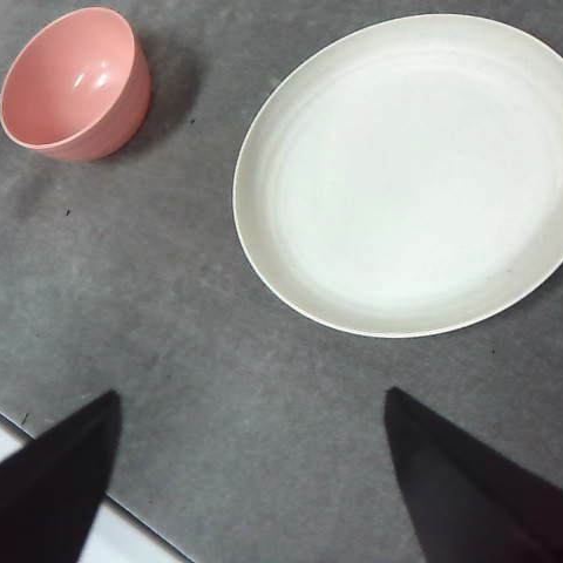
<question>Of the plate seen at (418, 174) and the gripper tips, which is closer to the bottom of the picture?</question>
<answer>The gripper tips</answer>
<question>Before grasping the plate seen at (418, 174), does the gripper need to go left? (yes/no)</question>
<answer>No</answer>
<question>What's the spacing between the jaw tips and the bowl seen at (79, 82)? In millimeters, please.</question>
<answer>Approx. 424 millimeters</answer>
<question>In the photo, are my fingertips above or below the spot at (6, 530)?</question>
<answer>Above</answer>
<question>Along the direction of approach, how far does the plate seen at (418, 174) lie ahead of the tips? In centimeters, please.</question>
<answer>Approx. 21.8 centimeters</answer>
